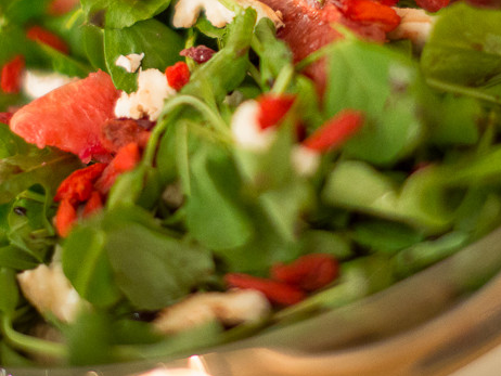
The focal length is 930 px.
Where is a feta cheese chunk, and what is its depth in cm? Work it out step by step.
Pixel: (213, 310)
Edges: (153, 322), (267, 300)
Span in the image = √((267 − 153)² + (322 − 300)²) = 116 px
True span ≈ 2.8 cm
Distance = focal length × true span / span in the image = 930 × 2.8 / 116 = 22.4 cm
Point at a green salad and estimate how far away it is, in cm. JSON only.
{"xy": [232, 89], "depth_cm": 25.7}
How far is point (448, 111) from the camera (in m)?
0.233
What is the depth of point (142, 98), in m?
0.261
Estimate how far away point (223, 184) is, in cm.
23.1
